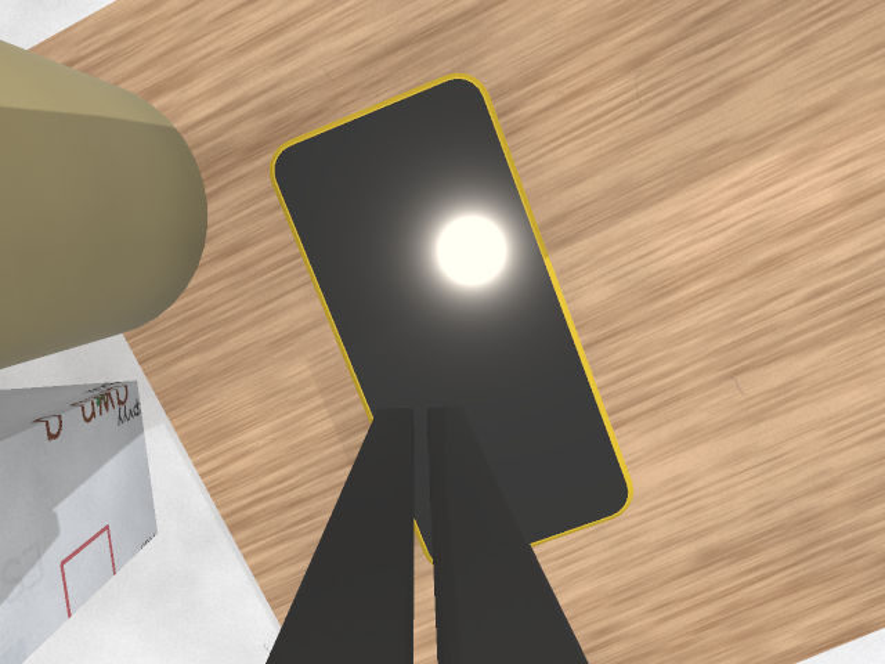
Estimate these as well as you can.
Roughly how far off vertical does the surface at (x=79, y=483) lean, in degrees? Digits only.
0

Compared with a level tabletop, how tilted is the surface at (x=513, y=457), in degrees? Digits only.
0

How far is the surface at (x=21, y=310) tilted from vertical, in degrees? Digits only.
0

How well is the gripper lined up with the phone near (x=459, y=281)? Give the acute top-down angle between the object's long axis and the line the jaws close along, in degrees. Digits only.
70

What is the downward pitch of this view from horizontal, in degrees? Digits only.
82

